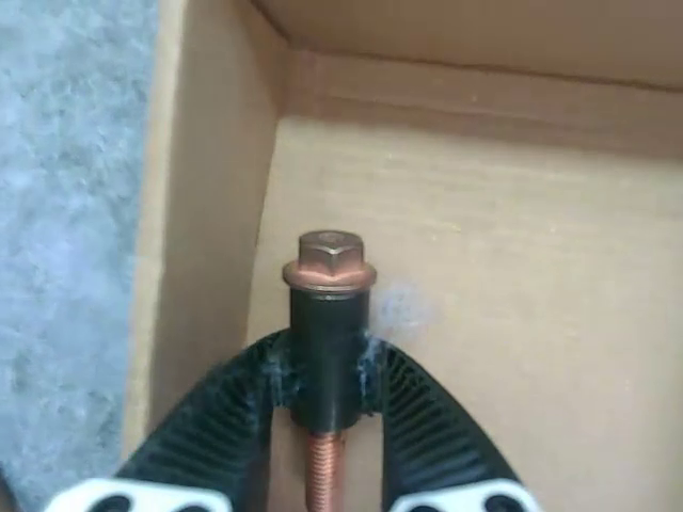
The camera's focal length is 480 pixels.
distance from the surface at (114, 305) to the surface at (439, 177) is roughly 9.4 centimetres
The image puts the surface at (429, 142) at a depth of 12.6 centimetres.
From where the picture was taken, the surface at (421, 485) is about 7.9 centimetres away.
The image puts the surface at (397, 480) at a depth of 8.1 centimetres.
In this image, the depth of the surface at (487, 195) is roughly 12.8 centimetres.
